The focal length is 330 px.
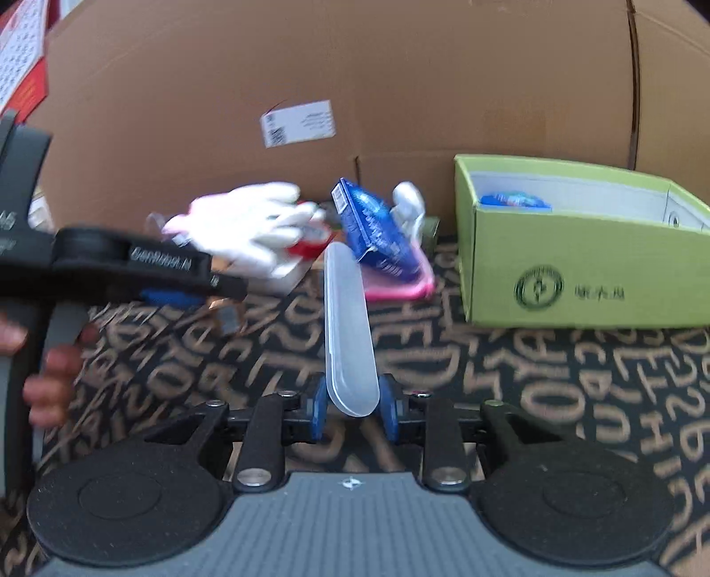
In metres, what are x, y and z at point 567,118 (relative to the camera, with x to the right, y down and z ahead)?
(0.232, -0.193, 0.255)

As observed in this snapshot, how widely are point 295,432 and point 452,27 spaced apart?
0.355 m

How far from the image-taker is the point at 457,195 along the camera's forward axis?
1.024 feet

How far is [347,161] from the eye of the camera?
33.5 cm

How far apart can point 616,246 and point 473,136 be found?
0.196 m

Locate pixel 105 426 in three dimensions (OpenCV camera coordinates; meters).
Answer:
(-0.164, 0.085, 0.164)

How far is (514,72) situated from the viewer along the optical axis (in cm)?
24.3

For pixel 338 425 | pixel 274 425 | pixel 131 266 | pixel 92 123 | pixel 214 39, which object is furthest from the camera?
pixel 92 123

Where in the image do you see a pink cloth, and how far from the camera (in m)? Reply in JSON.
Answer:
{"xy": [400, 289], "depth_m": 0.251}

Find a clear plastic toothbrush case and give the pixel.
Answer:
(349, 329)

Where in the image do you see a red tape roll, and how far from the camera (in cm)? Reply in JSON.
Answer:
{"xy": [309, 242], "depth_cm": 28.7}

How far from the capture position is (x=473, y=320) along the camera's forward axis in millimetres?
220

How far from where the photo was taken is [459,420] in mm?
85

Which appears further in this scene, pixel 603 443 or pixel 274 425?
pixel 603 443

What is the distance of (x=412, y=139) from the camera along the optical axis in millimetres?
309

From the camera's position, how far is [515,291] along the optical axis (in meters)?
0.198

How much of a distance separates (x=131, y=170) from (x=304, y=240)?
0.324 meters

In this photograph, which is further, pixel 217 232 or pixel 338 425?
pixel 217 232

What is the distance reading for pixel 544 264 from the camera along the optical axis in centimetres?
18.1

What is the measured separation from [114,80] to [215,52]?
0.601 ft

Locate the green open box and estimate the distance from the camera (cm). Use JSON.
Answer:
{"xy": [581, 262], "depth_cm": 17.2}
